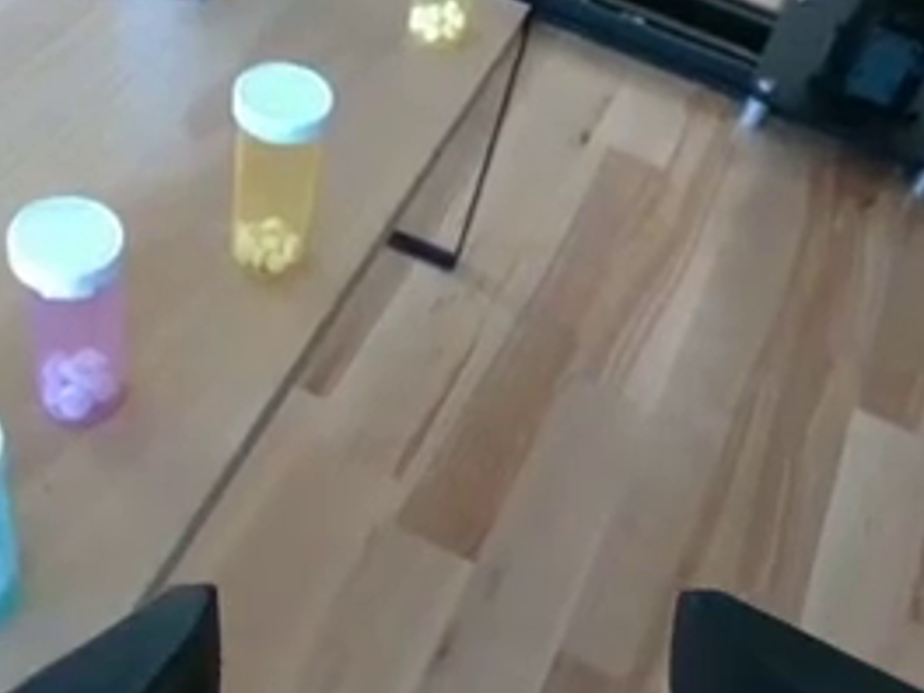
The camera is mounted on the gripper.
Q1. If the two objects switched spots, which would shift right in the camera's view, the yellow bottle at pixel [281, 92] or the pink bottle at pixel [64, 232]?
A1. the pink bottle

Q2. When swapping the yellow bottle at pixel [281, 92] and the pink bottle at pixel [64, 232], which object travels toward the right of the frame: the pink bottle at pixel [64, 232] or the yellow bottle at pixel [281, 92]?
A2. the pink bottle

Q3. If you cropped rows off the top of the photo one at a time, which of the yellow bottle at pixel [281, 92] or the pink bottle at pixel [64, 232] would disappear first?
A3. the yellow bottle

